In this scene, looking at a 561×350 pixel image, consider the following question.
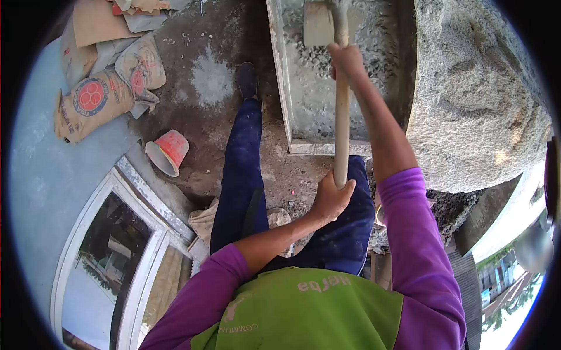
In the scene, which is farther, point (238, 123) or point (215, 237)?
point (238, 123)

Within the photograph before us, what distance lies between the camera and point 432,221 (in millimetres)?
206

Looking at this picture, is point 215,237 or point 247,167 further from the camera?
point 247,167

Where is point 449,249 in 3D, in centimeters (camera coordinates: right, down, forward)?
(175.6, 72.2, 120.3)

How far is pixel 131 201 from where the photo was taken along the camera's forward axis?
2.942 feet

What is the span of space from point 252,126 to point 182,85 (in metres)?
0.566

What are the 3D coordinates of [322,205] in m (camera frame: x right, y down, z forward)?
(0.080, 0.052, 0.383)

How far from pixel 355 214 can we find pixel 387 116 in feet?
1.290

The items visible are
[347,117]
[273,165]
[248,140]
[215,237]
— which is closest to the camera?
[347,117]

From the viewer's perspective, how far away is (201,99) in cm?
84.8

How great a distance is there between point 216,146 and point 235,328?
3.462 feet

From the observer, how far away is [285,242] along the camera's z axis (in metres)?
0.356

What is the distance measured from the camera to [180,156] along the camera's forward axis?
947mm

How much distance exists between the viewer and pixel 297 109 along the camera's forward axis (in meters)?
0.702

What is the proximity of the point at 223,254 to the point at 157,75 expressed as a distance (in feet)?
3.324

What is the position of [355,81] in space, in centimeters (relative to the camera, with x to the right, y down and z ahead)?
(14.1, -20.4, 30.3)

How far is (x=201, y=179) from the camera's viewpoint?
1182mm

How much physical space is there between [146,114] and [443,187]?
205.3 cm

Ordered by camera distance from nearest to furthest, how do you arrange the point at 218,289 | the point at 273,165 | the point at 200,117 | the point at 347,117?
1. the point at 218,289
2. the point at 347,117
3. the point at 200,117
4. the point at 273,165

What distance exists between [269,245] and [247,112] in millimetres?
561

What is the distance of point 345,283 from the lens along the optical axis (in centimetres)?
21.3

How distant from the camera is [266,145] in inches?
40.04

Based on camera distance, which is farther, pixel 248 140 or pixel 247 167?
pixel 248 140
